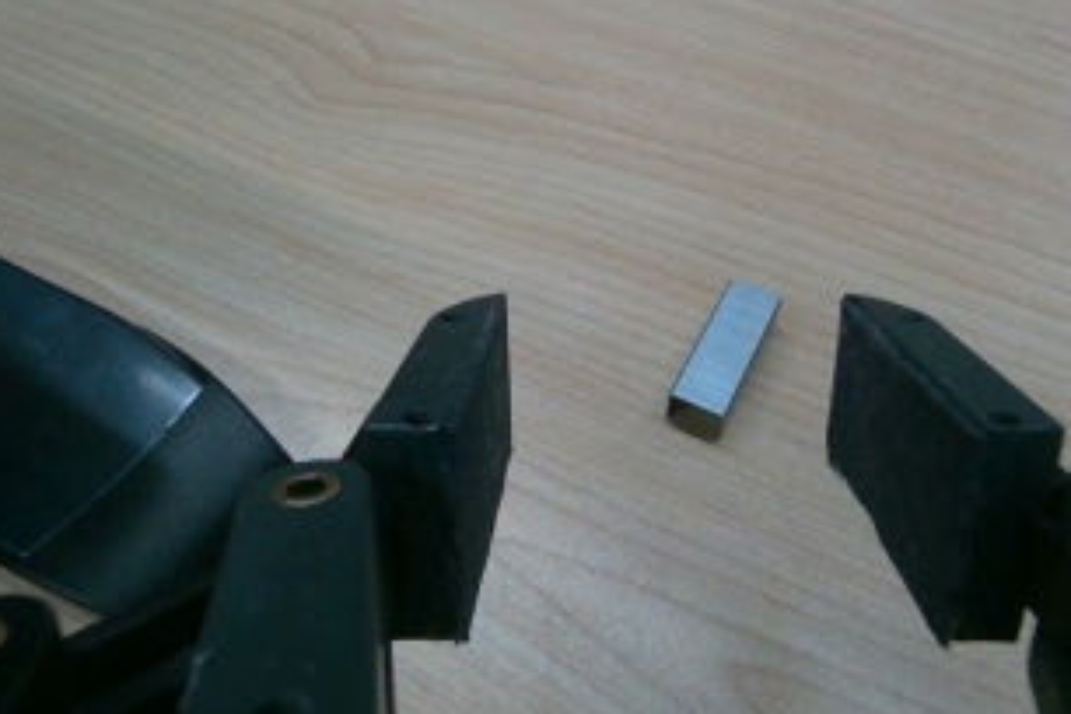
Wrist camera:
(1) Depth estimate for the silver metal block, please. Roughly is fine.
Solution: 16 cm
